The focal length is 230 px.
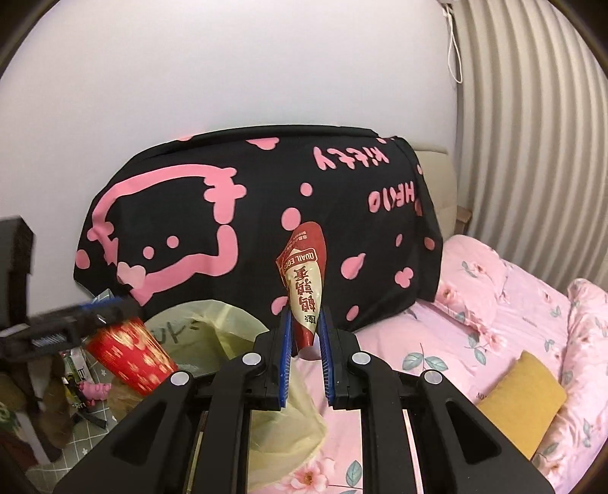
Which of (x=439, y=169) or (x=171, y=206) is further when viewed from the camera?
(x=439, y=169)

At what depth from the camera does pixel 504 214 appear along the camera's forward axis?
1179 mm

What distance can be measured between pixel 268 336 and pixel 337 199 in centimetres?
43.4

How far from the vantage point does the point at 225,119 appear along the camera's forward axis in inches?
16.09

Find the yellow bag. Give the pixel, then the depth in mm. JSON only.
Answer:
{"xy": [213, 334], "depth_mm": 245}

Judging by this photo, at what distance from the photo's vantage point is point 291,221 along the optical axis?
0.431 meters

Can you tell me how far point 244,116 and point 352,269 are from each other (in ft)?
1.435

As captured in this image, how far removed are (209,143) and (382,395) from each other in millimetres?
455

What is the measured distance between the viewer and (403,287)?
74.2cm

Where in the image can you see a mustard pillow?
(523,397)

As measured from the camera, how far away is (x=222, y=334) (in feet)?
0.776

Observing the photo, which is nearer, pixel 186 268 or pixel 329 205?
pixel 186 268

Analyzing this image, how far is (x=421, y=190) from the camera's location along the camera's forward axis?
71.3cm

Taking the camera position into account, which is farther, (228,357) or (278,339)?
(228,357)

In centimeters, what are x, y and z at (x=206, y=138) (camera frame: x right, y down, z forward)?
(-18.0, -21.6, 37.2)

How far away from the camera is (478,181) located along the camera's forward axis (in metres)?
1.249

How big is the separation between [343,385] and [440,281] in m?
0.826

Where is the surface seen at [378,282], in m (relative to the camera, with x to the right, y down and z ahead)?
(0.222, 0.080, 0.674)

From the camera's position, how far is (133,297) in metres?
0.301
